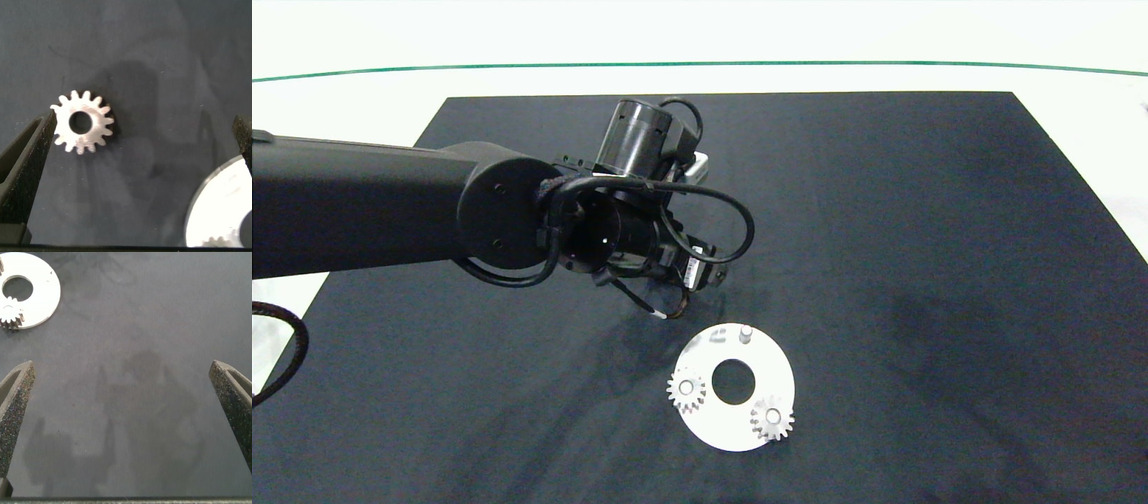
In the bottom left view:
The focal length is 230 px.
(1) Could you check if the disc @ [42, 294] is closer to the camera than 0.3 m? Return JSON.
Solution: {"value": false}
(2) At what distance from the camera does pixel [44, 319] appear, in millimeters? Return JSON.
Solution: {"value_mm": 357}
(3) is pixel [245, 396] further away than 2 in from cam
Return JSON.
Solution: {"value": true}
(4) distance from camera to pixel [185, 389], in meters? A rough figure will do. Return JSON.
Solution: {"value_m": 0.40}
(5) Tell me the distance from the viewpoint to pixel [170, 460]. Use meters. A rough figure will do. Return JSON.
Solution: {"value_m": 0.37}
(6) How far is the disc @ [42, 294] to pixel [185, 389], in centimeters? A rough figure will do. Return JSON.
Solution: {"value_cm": 29}
